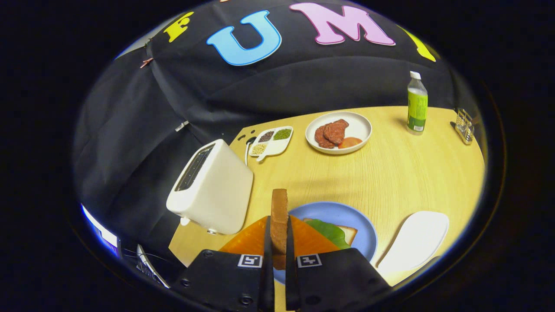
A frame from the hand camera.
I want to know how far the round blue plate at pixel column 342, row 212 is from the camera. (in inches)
approx. 8.8 inches
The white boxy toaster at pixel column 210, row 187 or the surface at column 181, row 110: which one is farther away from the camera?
the surface at column 181, row 110
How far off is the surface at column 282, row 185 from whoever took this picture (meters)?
approx. 0.349 meters
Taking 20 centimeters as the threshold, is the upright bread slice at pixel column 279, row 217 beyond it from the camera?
no
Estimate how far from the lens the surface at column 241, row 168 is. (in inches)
approx. 13.6 inches
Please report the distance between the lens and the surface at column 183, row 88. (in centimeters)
approx. 60.9 centimeters
